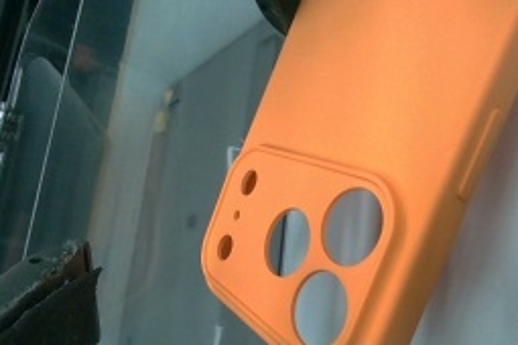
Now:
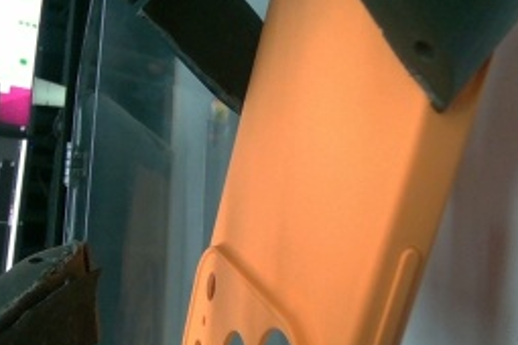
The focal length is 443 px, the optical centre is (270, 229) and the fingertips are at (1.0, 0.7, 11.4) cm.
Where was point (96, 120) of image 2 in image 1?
[37, 85]
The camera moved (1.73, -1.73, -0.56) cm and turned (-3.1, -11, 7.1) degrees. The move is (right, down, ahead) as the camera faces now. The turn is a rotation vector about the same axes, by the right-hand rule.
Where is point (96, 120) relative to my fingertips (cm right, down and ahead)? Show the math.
Same point in image 1: (37, 85)
Lens distortion: small
With the camera's turn undone = (37, 85) rotated by (3.1, 11, -7.1) degrees = (118, 94)
Shift in y = 94 - 120 = -26 px
Pixels from centre = 94 - 229 = -135 px
Depth = (focal length * move down - pixels from centre * move ahead) / shift = (443 * (-1.73) - (-135) * (-0.56)) / (-26) = (-766.39 - 75.6) / (-26) = -841.99 / (-26) = 32.4 cm
Right of the camera = (x - centre x) * depth / focal length = (96 - 270) * 32.4 / 443 = -12.7 cm
Down from the camera = (y - centre y) * depth / focal length = (120 - 229) * 32.4 / 443 = -8.0 cm
From the fingertips = (right, down, depth) - fingertips = (-12.7, -8.0, 32.4) - (1.0, 0.7, 11.4) = (-13.7, -8.7, 21.0) cm
Would closing now pinch that exact spot? no
